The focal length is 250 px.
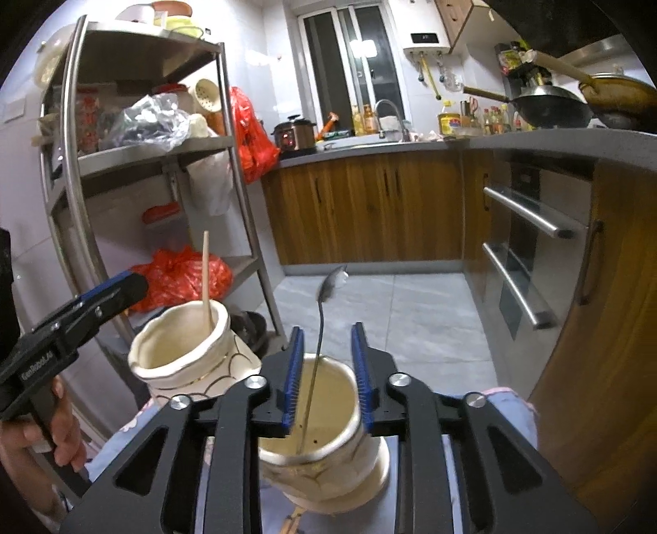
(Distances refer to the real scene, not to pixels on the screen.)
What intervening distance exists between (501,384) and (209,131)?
139.5 centimetres

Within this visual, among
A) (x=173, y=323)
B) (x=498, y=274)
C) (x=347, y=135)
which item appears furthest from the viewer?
(x=347, y=135)

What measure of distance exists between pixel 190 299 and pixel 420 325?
94.7cm

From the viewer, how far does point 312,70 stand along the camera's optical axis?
164.1 cm

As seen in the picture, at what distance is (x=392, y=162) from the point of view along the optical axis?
1245mm

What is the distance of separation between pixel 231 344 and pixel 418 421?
0.128m

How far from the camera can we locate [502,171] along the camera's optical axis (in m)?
0.616

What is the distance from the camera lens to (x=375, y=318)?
121.2cm

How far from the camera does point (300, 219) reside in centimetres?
155.1

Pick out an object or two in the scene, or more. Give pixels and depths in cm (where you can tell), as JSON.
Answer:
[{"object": "stick", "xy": [206, 279], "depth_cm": 16.9}, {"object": "grey tiled floor", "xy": [411, 320], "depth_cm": 114.0}, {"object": "steel shelf rack", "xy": [246, 212], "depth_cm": 79.8}, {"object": "metal spoon", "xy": [320, 328]}]

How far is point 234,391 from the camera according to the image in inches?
2.90

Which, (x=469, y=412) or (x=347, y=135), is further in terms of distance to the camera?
(x=347, y=135)

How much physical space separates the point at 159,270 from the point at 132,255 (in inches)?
11.11

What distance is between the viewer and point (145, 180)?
71.9cm

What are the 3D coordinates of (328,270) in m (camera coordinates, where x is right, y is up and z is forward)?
(-0.007, 0.012, 1.666)

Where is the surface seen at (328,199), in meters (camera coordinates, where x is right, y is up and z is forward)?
(-0.004, 0.427, 1.442)

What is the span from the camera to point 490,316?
2.823 ft

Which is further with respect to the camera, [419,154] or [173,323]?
[419,154]
